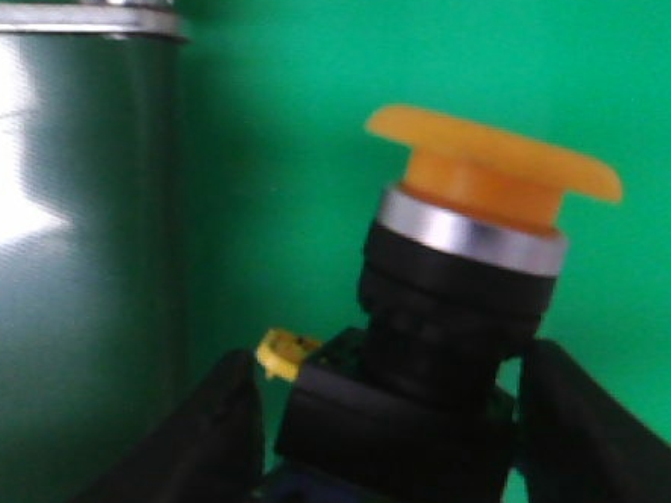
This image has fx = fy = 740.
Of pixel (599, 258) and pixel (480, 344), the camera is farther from pixel (599, 258).
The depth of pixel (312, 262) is 23.8 centimetres.
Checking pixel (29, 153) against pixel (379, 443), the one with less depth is pixel (379, 443).
